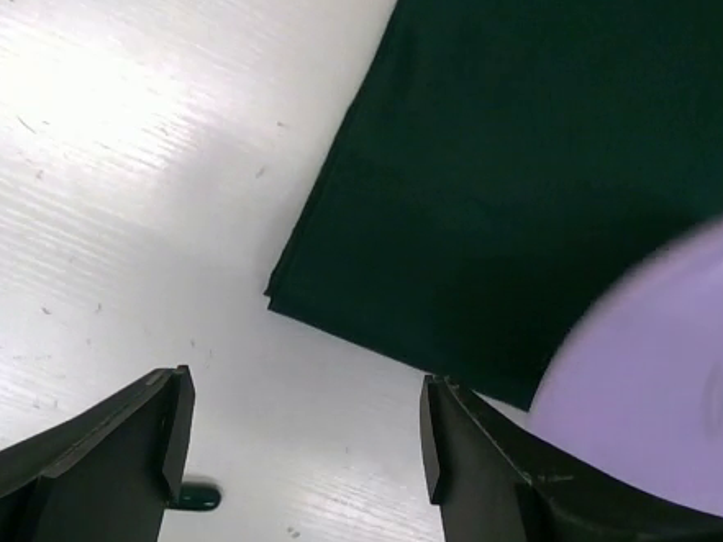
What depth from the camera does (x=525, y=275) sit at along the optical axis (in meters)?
0.37

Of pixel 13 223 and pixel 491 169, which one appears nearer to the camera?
pixel 13 223

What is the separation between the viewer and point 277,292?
33.9cm

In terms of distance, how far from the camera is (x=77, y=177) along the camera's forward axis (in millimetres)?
316

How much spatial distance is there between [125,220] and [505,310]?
21.4 cm

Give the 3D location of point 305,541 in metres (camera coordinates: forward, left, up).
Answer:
(0.377, 0.034, -0.163)

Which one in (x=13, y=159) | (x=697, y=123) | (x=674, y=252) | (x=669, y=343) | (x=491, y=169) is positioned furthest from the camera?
(x=697, y=123)

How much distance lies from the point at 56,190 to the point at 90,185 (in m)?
0.02

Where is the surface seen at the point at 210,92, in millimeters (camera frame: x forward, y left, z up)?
(325, 76, 89)

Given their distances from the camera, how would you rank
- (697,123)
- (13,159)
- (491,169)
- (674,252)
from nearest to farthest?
(674,252), (13,159), (491,169), (697,123)

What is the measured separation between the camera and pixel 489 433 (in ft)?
0.34

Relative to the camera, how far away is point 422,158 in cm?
34.9

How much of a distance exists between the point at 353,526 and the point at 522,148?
0.24m

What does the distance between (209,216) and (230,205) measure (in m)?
0.01

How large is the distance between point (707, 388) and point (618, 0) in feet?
0.72

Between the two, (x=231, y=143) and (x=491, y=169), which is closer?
(x=231, y=143)

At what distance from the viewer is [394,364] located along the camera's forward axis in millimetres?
371

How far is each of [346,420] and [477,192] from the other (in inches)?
5.84

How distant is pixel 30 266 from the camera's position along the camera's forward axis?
0.32 m

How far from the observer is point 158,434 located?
129 mm

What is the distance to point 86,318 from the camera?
0.33 m

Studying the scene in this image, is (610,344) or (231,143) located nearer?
(610,344)

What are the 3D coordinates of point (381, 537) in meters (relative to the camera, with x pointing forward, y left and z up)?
(0.388, -0.012, -0.165)
